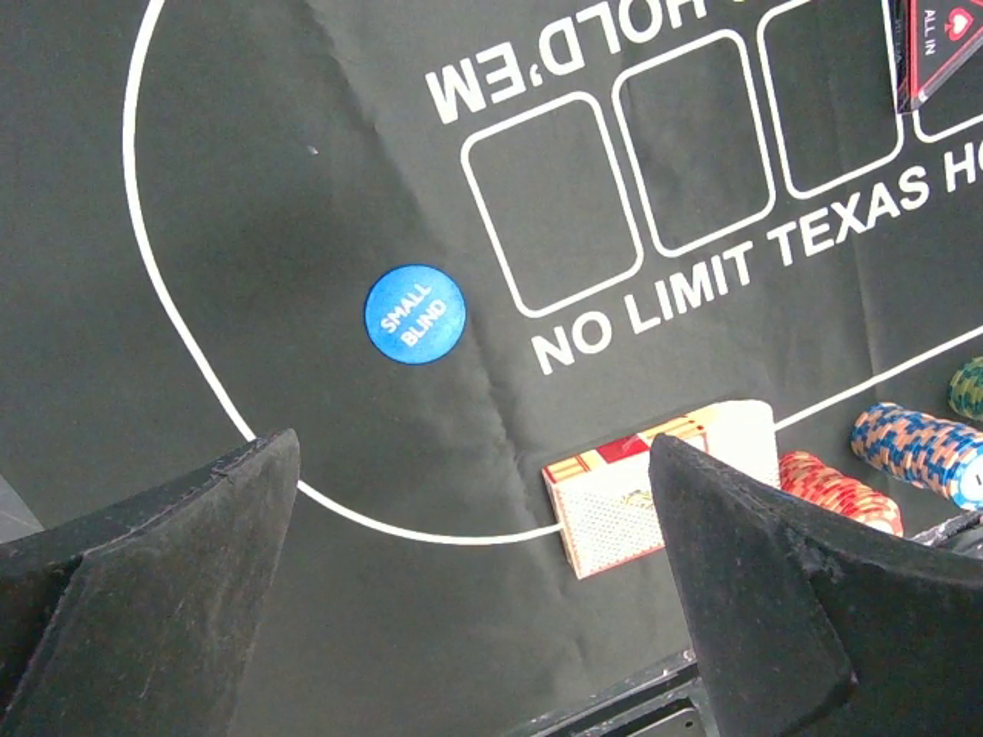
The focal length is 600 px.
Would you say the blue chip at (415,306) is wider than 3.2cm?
yes
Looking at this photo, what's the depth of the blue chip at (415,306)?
29.5cm
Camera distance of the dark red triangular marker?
30.2cm
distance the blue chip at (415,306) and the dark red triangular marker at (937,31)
29.9cm
